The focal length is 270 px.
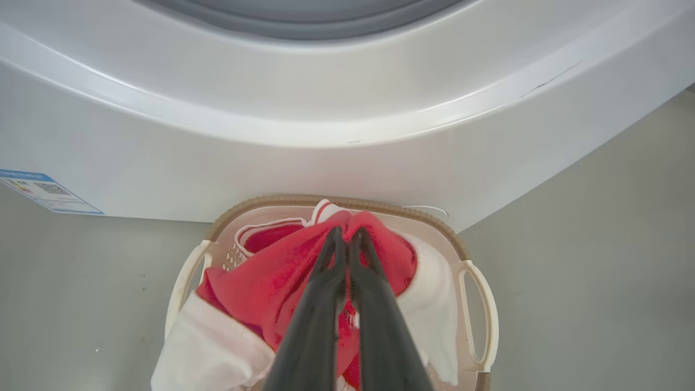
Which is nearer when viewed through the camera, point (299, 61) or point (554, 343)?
point (299, 61)

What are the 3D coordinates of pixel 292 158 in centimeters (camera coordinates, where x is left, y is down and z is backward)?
(5.4, -4.8, -25.6)

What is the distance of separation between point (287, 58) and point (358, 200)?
0.172m

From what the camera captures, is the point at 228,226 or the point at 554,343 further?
the point at 554,343

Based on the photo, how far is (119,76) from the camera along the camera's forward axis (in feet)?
0.647

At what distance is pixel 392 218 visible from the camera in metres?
0.312

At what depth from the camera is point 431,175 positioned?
256 mm

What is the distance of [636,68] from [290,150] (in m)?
0.248

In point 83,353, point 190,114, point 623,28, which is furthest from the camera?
point 83,353

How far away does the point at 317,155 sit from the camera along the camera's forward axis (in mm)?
247

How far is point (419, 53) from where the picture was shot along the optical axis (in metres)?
0.170

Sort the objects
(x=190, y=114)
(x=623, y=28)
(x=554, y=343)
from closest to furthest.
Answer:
(x=623, y=28)
(x=190, y=114)
(x=554, y=343)

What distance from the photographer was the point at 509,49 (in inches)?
6.20

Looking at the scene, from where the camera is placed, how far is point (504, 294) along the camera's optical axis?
493mm

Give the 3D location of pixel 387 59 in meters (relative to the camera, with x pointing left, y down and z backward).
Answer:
(-0.027, -0.100, -0.177)

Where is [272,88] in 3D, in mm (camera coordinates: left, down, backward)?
(60, -94, -206)

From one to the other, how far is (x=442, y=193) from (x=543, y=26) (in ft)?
0.549

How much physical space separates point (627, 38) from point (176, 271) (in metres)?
0.504

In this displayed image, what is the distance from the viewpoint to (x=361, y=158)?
0.247m

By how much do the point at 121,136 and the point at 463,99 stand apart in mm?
304

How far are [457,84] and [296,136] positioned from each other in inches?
5.33

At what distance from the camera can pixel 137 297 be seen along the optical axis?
1.149ft

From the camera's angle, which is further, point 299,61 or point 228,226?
point 228,226
